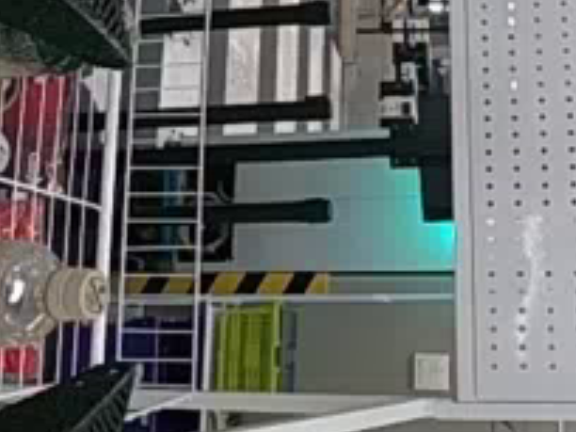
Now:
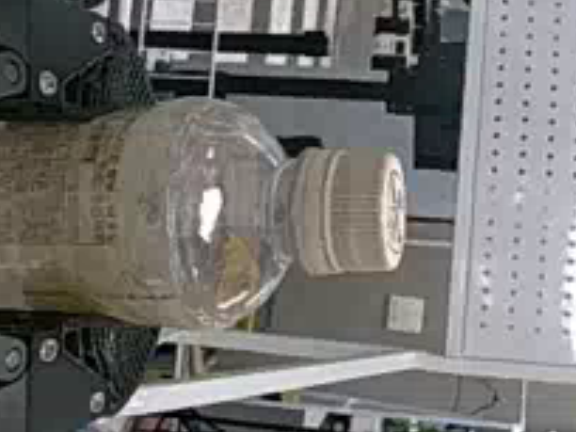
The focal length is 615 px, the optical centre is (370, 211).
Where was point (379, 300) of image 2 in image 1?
[404, 359]
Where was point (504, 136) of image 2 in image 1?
[496, 171]
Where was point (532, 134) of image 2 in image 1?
[525, 166]
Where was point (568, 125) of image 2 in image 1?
[561, 154]
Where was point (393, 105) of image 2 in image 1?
[398, 160]
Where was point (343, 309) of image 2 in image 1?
[366, 371]
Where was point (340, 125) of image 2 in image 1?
[348, 184]
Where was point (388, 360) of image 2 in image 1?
[398, 409]
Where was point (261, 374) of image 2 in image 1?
[260, 430]
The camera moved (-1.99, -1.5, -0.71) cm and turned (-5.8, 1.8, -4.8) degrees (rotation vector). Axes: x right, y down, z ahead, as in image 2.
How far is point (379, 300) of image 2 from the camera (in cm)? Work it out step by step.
In image 1: (404, 359)
Lens distortion: small
With the camera's turn undone = (404, 359) rotated by (5.8, -1.8, 4.8) degrees = (375, 296)
Parallax in x = 375 − 379 = -4 px, too small to triangulate
Depth by eye ≈ 223.4 cm
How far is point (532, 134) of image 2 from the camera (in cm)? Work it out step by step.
In image 1: (525, 166)
Lens distortion: small
With the camera's turn undone = (525, 166) rotated by (5.8, -1.8, 4.8) degrees = (512, 116)
Parallax in x = 512 − 532 = -20 px
Pixels from centre = 512 − 370 = 142 px
Depth = (focal length × move right − pixels from centre × move ahead) ÷ parallax = (615 × (-1.99) − 142 × (-0.71)) ÷ (-20) = (-1223.85 − (-100.82)) ÷ (-20) = -1123.03 ÷ (-20) = 56.2 cm
